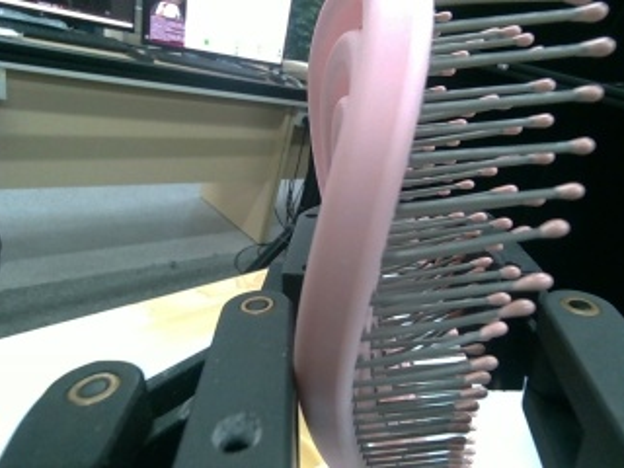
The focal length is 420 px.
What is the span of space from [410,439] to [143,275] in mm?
1688

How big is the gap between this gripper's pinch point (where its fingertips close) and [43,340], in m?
0.41

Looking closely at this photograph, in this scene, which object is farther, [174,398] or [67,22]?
[67,22]

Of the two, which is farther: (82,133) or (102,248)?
(102,248)

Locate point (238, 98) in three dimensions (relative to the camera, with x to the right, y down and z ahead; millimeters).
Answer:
(-277, -525, 1666)

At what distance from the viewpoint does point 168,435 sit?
0.211ft

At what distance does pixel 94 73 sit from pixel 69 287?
810 mm

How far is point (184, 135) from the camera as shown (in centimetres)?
160.0

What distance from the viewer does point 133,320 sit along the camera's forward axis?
461 millimetres

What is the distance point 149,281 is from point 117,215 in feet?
1.75

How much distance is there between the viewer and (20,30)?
4.175 ft

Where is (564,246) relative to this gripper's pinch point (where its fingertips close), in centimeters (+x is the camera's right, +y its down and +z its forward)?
(64.3, 3.1, 94.1)

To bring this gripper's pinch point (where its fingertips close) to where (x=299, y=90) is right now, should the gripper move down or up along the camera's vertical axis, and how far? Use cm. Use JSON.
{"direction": "up", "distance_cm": 49.1}

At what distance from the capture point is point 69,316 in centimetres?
138.6

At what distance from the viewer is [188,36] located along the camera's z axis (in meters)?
1.76

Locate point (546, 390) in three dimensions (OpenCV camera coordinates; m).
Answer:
(0.043, 0.029, 0.073)

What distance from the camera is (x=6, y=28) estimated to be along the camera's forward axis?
1.24m

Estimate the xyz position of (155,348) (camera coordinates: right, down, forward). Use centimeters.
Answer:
(-15.2, 11.1, 42.7)

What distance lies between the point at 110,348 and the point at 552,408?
0.42 meters

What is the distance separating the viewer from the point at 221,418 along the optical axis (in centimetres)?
5.2

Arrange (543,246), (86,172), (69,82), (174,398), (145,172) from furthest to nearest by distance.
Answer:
(145,172)
(86,172)
(69,82)
(543,246)
(174,398)

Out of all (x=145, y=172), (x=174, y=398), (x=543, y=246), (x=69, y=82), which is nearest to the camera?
(x=174, y=398)

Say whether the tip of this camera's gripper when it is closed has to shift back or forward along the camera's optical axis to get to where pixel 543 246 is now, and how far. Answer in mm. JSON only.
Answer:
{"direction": "forward", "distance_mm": 977}

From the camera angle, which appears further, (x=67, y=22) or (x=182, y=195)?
(x=182, y=195)

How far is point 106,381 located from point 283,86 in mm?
1425

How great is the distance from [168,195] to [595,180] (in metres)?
1.93

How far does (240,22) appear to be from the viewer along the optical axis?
1862 mm
